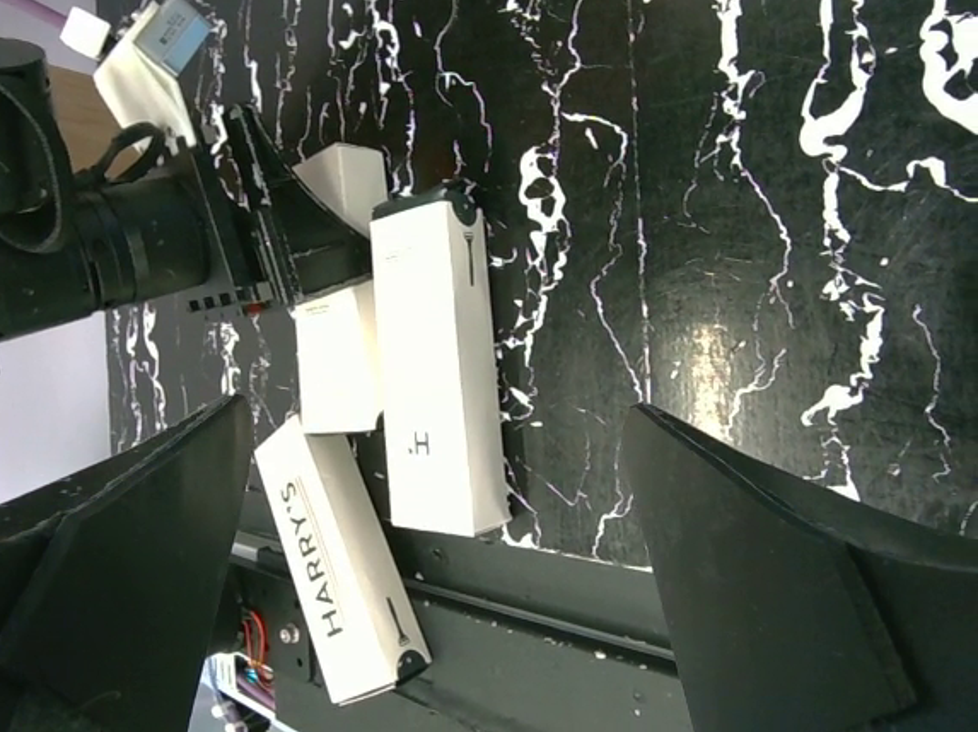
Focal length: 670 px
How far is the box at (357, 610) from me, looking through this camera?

The depth is 37.8 cm.

